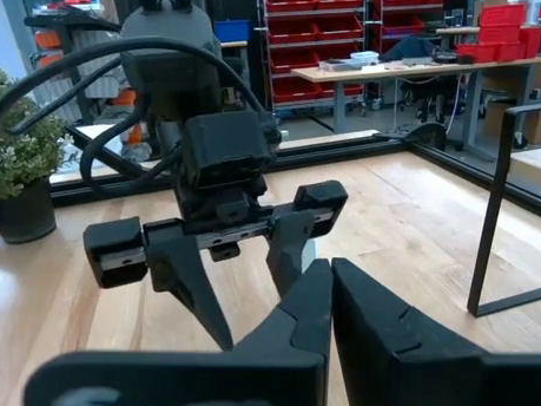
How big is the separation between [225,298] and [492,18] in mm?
3112

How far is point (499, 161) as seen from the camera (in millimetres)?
270

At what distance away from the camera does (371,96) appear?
478.7 cm

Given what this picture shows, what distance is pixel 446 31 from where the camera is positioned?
3.251 meters

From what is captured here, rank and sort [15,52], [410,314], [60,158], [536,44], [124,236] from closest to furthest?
[410,314] < [124,236] < [60,158] < [536,44] < [15,52]

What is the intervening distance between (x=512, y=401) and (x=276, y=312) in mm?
43

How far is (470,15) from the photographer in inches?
154.47

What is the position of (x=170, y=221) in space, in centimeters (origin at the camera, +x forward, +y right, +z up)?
(25.0, -6.4, -1.2)

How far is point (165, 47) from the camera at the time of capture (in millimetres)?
233

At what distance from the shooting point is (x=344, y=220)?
51.0cm

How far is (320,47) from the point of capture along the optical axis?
4348 millimetres

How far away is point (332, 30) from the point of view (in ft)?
14.188

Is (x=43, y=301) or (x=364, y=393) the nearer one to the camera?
(x=364, y=393)

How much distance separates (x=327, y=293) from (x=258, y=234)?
0.643 feet

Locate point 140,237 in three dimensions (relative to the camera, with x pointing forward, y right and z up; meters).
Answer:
(0.236, -0.078, -0.021)

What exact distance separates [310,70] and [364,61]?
0.401m

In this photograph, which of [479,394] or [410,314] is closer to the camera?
[479,394]

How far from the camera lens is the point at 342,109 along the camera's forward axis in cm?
293.8

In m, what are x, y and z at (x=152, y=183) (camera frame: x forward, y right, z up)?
(0.657, -0.198, 0.033)

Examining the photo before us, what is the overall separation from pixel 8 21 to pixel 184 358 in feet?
16.556

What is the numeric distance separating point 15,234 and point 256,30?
423.8 cm

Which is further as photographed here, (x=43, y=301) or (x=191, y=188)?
(x=43, y=301)

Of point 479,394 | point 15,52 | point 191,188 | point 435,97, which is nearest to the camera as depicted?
point 479,394
